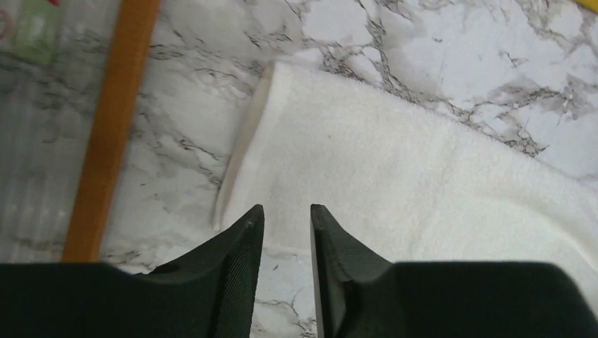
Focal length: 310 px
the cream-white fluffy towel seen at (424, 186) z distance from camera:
28.3 cm
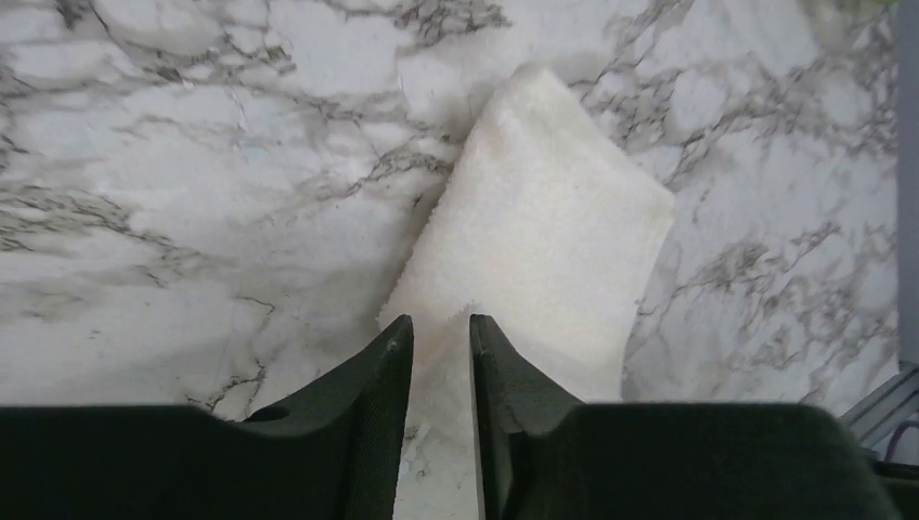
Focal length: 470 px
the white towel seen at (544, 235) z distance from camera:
26.1 cm
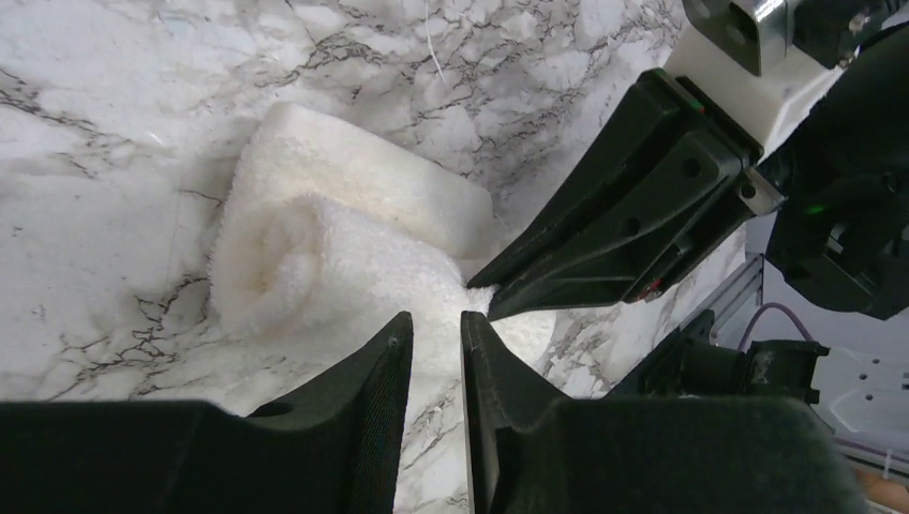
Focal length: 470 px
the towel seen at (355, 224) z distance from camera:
17.5 cm
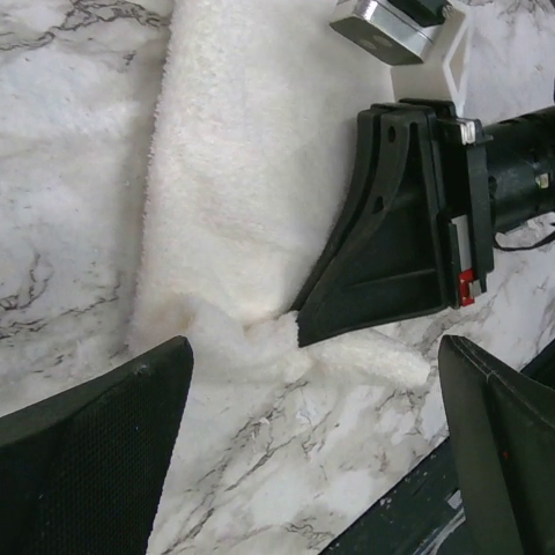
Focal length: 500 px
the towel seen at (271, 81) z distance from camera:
24.3 cm
